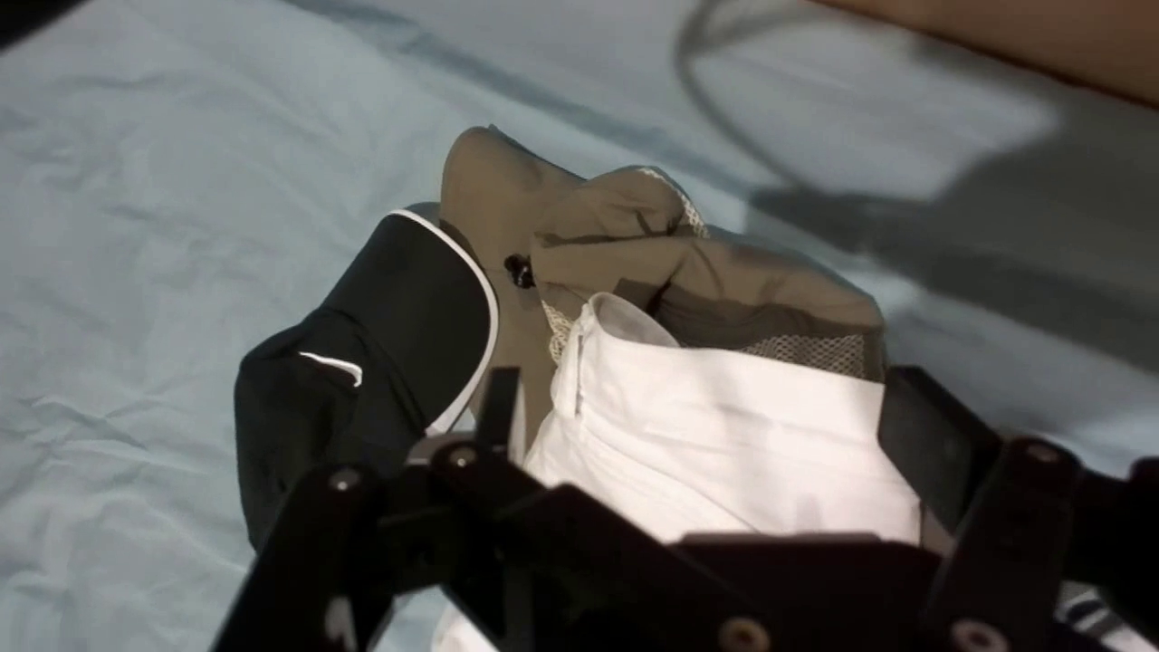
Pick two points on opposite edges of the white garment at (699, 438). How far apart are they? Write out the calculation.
Real size ≈ 15.8 cm
Opposite edges: (552, 389), (919, 511)
Size in pixels = √((919 − 552)² + (511 − 389)²) = 387 px
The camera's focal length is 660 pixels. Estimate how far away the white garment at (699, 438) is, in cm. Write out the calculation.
Distance = focal length × real size / size in pixels = 660 × 15.8 / 387 = 26.9 cm
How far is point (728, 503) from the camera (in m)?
0.28
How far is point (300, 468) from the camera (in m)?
0.43
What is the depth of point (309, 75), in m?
0.47
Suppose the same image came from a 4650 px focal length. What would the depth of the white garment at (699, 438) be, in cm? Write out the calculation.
Distance = focal length × real size / size in pixels = 4650 × 15.8 / 387 = 189.8 cm
